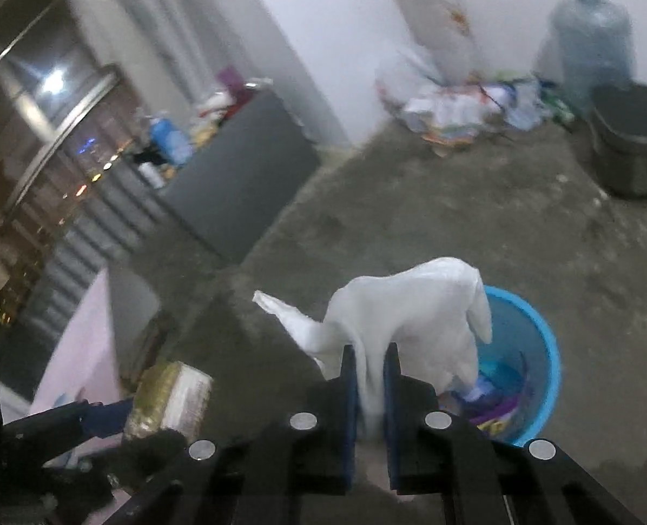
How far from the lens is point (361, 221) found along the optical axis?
954 millimetres

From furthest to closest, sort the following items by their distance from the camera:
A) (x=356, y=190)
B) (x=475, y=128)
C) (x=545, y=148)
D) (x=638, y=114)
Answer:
1. (x=356, y=190)
2. (x=475, y=128)
3. (x=545, y=148)
4. (x=638, y=114)

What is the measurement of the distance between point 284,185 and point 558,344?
1024mm

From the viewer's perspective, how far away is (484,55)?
979mm

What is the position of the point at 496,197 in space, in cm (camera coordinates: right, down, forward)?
(42.8, -17.0, 74.3)

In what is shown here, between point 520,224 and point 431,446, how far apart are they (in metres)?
0.736

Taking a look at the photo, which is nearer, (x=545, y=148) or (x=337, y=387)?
(x=337, y=387)

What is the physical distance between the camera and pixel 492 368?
0.453 meters

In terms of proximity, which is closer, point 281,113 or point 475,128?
point 475,128

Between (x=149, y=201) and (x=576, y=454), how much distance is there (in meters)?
2.558

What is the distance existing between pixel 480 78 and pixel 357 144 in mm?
557

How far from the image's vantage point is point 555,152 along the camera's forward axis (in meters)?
0.716

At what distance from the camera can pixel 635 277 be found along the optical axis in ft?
1.400

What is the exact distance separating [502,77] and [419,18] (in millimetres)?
405

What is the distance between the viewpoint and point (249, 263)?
113.9 cm

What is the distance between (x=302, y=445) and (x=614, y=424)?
56.6cm

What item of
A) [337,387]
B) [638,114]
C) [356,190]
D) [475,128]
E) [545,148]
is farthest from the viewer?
[356,190]

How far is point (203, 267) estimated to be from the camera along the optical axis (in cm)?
132.9

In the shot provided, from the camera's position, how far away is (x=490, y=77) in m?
1.017

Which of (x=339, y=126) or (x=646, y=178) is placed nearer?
(x=646, y=178)

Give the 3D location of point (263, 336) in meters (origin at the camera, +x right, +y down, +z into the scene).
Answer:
(-0.166, 0.197, 0.881)

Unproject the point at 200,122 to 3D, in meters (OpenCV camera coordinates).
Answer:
(-0.448, -0.489, 1.044)

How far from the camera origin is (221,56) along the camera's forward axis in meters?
1.175
